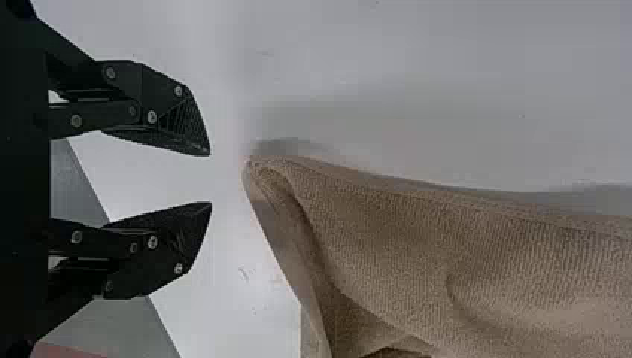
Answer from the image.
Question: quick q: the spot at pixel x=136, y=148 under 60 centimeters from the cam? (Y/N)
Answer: Y

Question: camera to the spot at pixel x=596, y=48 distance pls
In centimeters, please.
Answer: I'd say 15.3 centimeters.

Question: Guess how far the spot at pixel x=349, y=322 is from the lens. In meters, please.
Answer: Maybe 0.245 meters.

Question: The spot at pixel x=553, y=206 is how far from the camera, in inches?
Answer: 7.5 inches or so.

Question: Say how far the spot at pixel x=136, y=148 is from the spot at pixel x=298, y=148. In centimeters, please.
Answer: Close to 14.5 centimeters.

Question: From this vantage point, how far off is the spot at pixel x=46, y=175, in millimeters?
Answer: Depth: 101 millimeters.

